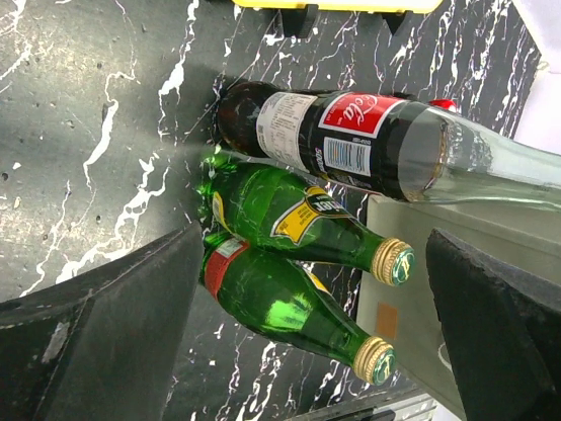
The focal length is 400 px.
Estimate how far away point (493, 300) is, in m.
0.087
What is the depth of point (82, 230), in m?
0.281
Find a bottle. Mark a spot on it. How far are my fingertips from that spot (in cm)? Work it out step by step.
Where the fingertips would meet: pixel (311, 231), depth ≈ 14.9 cm
Bottle: pixel (392, 147), depth ≈ 21.3 cm
Ahead = object depth - fingertip depth = 21.3 - 14.9 = 6.4 cm
Right of the fingertips ≈ 4.2 cm
Down from the fingertips ≈ -3.7 cm
Straight-line distance = √(ahead² + right² + down²) = √(6.4² + 4.2² + (-3.7)²) = 8.5 cm
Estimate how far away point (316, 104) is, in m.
0.256
